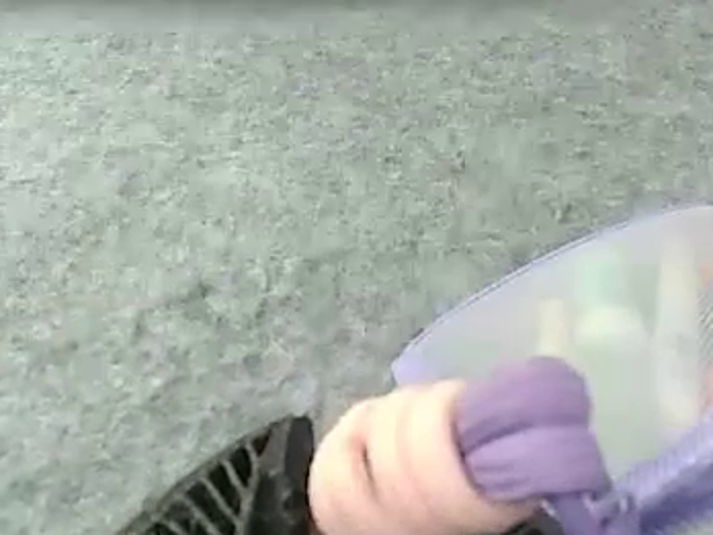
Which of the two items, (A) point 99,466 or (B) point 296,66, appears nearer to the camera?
(A) point 99,466

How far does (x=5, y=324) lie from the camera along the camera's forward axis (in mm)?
365

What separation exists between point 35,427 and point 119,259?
0.251ft

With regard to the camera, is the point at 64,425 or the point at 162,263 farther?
the point at 162,263

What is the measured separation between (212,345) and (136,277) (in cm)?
5.1

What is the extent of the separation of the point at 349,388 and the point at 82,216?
0.503 feet

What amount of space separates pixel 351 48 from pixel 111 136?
0.116m

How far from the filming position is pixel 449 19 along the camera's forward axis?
431mm

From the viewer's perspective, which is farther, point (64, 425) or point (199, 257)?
point (199, 257)

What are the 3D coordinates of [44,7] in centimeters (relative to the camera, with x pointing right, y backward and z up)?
(-16.5, -50.9, 13.8)

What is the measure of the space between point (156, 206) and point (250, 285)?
67 mm

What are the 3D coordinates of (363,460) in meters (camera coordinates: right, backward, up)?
(0.001, -0.105, -0.022)

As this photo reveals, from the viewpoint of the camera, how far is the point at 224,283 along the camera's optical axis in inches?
13.95

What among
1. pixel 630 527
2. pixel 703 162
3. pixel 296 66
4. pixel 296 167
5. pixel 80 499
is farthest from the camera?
pixel 296 66

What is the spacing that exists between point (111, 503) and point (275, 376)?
2.61 inches

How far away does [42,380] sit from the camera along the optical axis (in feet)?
1.126

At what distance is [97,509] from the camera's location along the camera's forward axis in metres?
0.303

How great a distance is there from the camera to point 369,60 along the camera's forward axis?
0.424 metres

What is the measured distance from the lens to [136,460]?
31.1 centimetres

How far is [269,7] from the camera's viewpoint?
46.7 centimetres

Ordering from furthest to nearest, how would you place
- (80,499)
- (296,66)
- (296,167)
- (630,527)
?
(296,66)
(296,167)
(80,499)
(630,527)

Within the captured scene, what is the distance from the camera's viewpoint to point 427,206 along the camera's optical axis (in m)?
0.358

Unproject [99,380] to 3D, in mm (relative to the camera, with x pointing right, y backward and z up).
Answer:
(-92, -337, -40)
